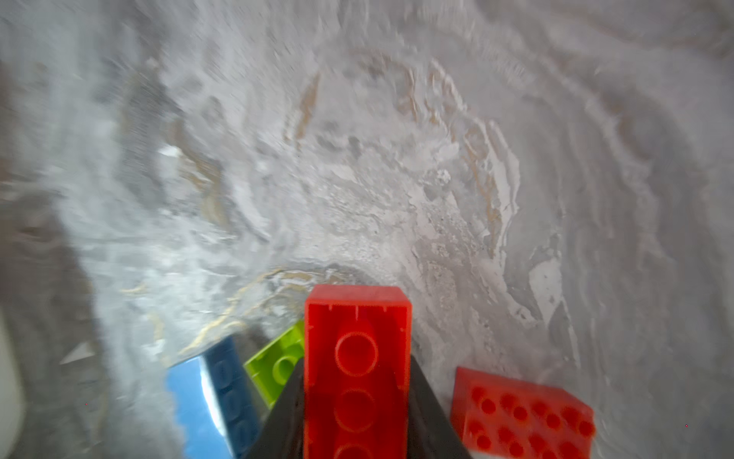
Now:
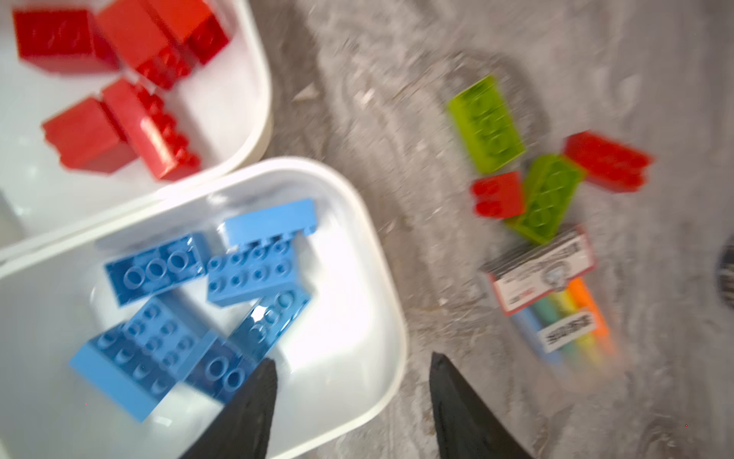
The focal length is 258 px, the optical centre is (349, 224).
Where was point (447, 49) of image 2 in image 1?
[263, 266]
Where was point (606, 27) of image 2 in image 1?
[489, 202]
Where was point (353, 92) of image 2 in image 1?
[140, 343]
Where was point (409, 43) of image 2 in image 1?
[210, 268]
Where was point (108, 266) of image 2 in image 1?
out of view
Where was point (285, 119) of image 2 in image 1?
[51, 391]
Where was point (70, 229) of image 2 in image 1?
out of view
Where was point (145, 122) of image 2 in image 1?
out of view
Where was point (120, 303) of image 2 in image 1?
out of view
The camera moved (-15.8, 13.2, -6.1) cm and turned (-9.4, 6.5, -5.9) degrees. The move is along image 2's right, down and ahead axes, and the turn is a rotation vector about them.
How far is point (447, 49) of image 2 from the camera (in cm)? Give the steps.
Match in image 1: (263, 266)
Lens distortion: small, but non-square pixels can throw off triangulation
Depth ≈ 21.9 cm
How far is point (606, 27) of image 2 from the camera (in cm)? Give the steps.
Match in image 1: (489, 202)
Lens distortion: small, but non-square pixels can throw off triangulation
Depth ≈ 22.9 cm
